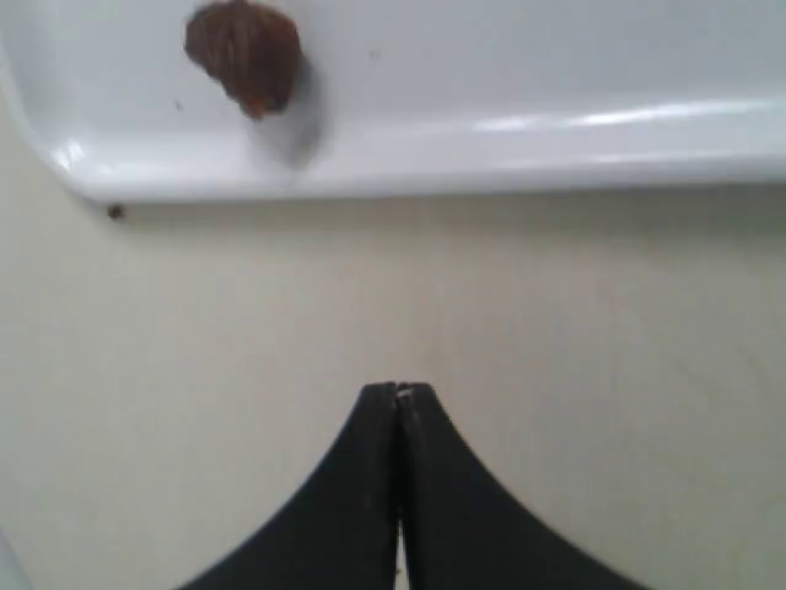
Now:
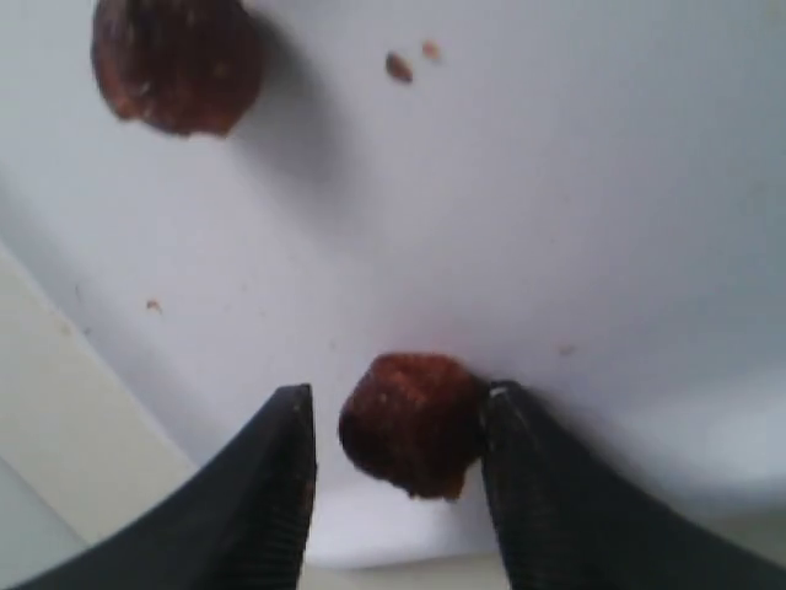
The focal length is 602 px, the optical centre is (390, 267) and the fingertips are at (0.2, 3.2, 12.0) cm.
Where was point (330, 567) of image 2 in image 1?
[67, 186]
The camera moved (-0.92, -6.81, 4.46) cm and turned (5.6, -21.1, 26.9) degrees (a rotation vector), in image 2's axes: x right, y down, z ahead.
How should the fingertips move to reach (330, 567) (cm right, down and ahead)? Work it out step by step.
In image 1: (67, 186)
Lens distortion: small
Corrected for the turn = (67, 186) rotated by (-5.6, 21.1, -26.9) degrees = (319, 339)
Shift in y = 339 − 567 = -228 px
Pixels from centre = 339 − 267 = 72 px
Depth = (focal length × move down − pixels from centre × move ahead) ÷ shift = (602 × (-6.81) − 72 × 4.46) ÷ (-228) = (-4099.62 − 321.12) ÷ (-228) = -4420.74 ÷ (-228) = 19.4 cm
Right of the camera ≈ -1.9 cm
Down from the camera ≈ 9.5 cm
From the fingertips = (right, down, depth) − fingertips = (-1.9, 9.5, 19.4) − (0.2, 3.2, 12.0) = (-2.1, 6.3, 7.4) cm
Between the fingers? no
